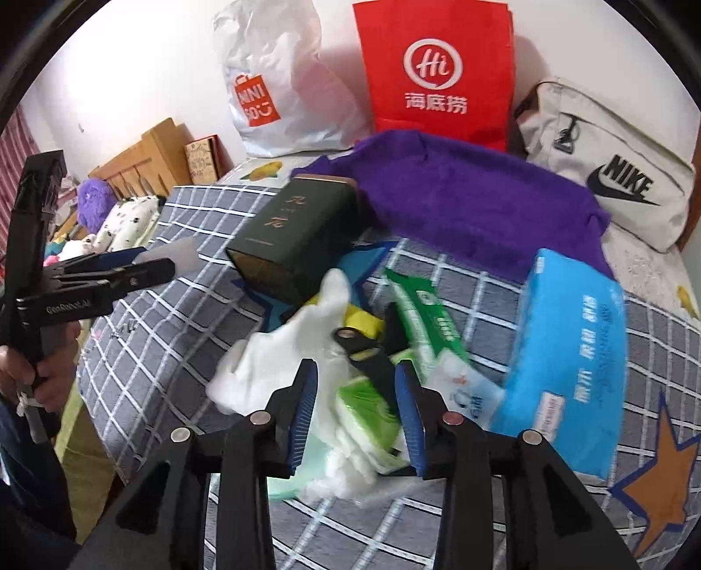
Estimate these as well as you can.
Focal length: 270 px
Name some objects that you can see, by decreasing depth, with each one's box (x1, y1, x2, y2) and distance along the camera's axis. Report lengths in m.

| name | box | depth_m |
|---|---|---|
| book | [184, 135, 220, 185] | 0.680 |
| purple cloth | [295, 130, 614, 283] | 0.275 |
| dark green box | [226, 175, 362, 306] | 0.197 |
| green snack packet | [385, 269, 469, 384] | 0.183 |
| white plastic bag | [206, 268, 377, 499] | 0.146 |
| white blue packet | [424, 349, 504, 429] | 0.142 |
| green snack packet | [336, 349, 413, 473] | 0.132 |

